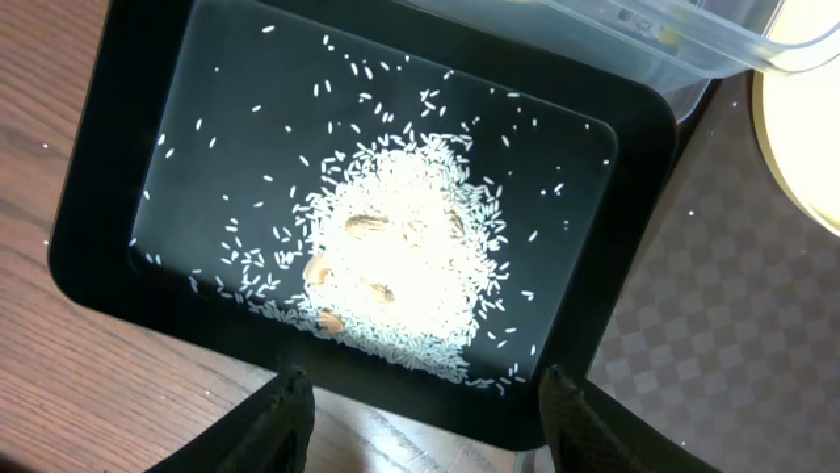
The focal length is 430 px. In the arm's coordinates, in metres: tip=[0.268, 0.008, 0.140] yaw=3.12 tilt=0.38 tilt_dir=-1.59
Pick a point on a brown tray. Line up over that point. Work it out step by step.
Brown tray: pixel (735, 289)
Spot straight below the gripper: (421, 278)
Offset right in the picture ≈ 0.178 m
Offset up in the picture ≈ -0.004 m
Picture right, in the arm's axes = (cos(yaw), sin(yaw)) = (cos(3.12), sin(3.12)) = (-1.000, 0.022)
Picture up, in the arm's axes = (-sin(yaw), cos(yaw)) = (-0.022, -1.000)
Move = offset right * picture right + offset up * picture up = 0.178 * (-1.000, 0.022) + (-0.004) * (-0.022, -1.000) = (-0.178, 0.008) m
Goal = tip + move = (0.268, 0.008) + (-0.178, 0.008) = (0.090, 0.016) m
Distance to move = sqrt((-0.178)^2 + 0.008^2) = 0.178 m
Already lined up (within 0.02 m)? 0.178 >= 0.02, so no
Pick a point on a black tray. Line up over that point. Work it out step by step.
Black tray: pixel (118, 171)
Spot straight below the gripper: (421, 278)
Offset right in the picture ≈ -0.164 m
Offset up in the picture ≈ 0.057 m
Picture right, in the arm's axes = (cos(yaw), sin(yaw)) = (cos(3.12), sin(3.12)) = (-1.000, 0.022)
Picture up, in the arm's axes = (-sin(yaw), cos(yaw)) = (-0.022, -1.000)
Move = offset right * picture right + offset up * picture up = -0.164 * (-1.000, 0.022) + 0.057 * (-0.022, -1.000) = (0.163, -0.061) m
Goal = tip + move = (0.268, 0.008) + (0.163, -0.061) = (0.431, -0.053) m
Distance to move = sqrt(0.163^2 + (-0.061)^2) = 0.174 m
Already lined up (within 0.02 m)? 0.174 >= 0.02, so no
